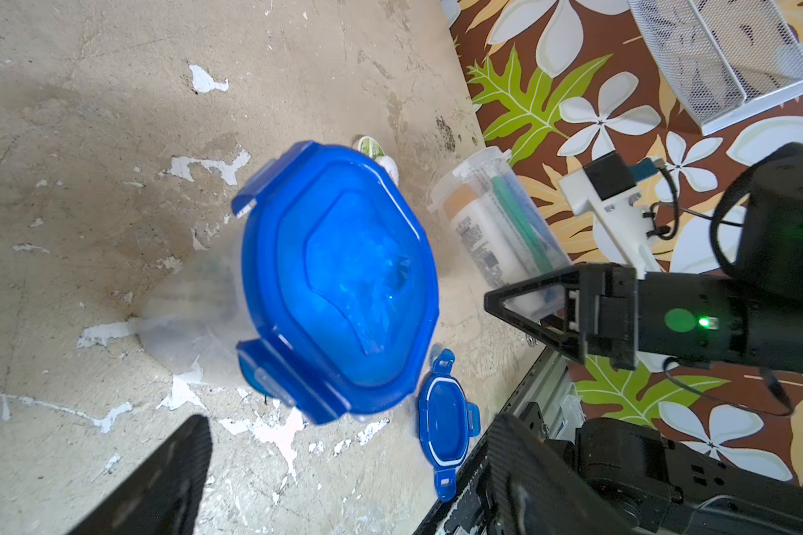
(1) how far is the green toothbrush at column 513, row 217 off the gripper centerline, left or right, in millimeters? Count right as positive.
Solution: 137
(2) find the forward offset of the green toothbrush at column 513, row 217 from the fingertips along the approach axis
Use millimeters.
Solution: 214
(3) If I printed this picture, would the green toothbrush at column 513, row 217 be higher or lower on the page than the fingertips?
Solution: higher
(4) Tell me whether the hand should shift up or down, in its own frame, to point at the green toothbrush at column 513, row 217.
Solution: down
